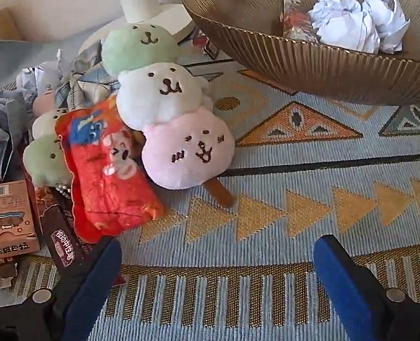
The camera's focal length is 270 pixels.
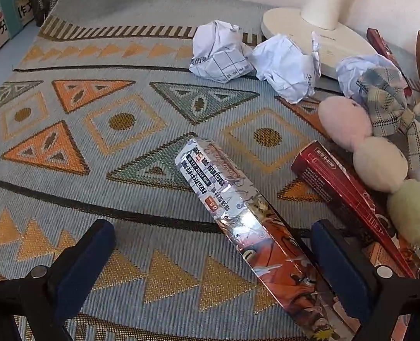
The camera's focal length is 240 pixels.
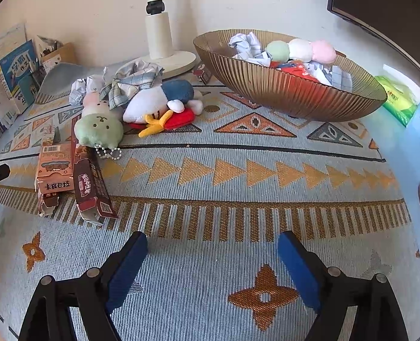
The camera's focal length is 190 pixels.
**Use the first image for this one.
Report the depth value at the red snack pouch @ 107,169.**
roughly 142 millimeters

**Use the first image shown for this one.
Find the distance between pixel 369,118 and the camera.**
roughly 166 millimeters

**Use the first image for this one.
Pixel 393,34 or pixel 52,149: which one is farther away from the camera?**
pixel 393,34

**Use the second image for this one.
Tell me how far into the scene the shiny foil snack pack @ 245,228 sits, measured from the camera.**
roughly 103 millimeters

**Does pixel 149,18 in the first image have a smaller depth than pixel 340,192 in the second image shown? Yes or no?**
no

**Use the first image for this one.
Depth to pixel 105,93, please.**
roughly 173 millimeters

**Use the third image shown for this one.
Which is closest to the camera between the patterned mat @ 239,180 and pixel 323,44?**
the patterned mat @ 239,180

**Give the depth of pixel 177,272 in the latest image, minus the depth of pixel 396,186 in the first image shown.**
-31 millimeters

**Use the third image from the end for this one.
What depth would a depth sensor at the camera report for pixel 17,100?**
roughly 179 millimeters

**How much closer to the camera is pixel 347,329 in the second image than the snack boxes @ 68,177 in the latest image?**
53 millimeters

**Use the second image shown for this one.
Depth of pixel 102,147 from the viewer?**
roughly 141 millimeters

